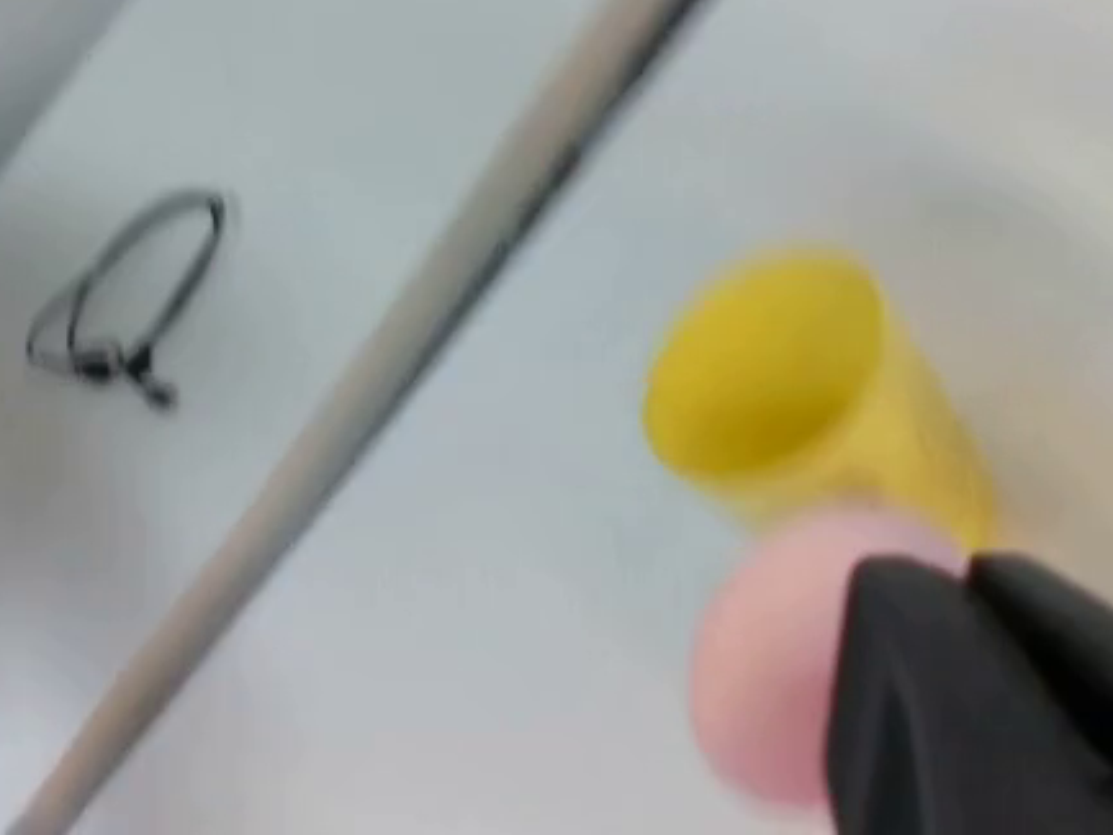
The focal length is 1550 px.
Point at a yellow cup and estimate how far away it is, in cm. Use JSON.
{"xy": [792, 396], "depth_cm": 47.3}
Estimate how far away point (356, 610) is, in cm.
63.2
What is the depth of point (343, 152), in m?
0.860
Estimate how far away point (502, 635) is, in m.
0.568
